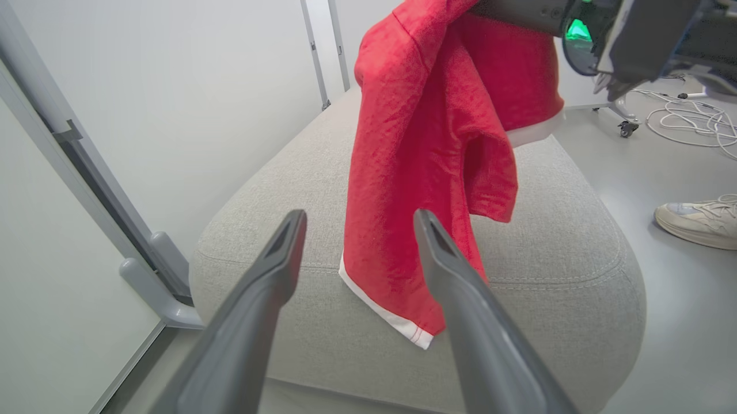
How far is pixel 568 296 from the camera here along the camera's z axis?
0.243m

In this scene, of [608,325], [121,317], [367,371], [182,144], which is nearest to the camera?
[608,325]

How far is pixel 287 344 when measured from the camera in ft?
1.151

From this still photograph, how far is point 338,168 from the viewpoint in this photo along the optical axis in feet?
1.395

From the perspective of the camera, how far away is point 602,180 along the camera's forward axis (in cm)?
87.4

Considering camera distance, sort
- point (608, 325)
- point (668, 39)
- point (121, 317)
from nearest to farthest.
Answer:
1. point (668, 39)
2. point (608, 325)
3. point (121, 317)

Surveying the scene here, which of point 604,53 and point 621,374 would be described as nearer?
point 604,53

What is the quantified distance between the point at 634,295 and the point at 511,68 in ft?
0.784

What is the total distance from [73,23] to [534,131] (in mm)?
712

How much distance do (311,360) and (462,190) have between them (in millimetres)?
304

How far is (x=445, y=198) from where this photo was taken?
200mm

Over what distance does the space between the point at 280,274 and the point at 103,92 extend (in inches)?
26.01

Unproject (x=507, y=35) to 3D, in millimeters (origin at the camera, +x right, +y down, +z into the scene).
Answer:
(82, -96, 164)

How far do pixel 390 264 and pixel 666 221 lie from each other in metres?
0.856

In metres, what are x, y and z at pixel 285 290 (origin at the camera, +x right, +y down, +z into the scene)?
(-0.025, 0.027, 0.083)

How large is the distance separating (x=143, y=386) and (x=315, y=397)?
0.384 metres

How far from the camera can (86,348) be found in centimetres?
45.8

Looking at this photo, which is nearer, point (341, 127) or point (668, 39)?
point (668, 39)

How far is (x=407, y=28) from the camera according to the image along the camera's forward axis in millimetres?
160

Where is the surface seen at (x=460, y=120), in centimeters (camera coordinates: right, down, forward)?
(5.8, -4.8, 17.5)

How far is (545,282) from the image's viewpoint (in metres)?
0.249

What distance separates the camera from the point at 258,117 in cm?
95.5

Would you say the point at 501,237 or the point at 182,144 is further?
the point at 182,144
